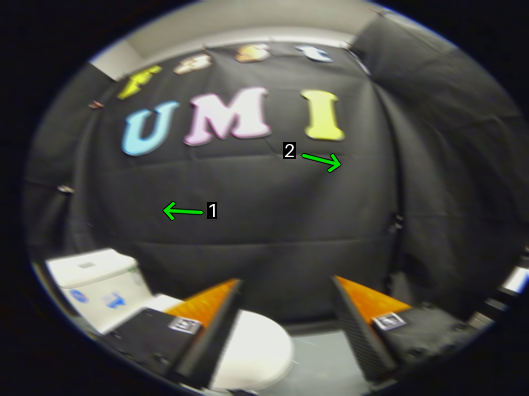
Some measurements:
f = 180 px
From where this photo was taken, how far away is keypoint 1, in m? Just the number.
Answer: 0.718
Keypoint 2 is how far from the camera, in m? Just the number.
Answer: 0.685
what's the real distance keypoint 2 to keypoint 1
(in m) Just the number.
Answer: 0.798
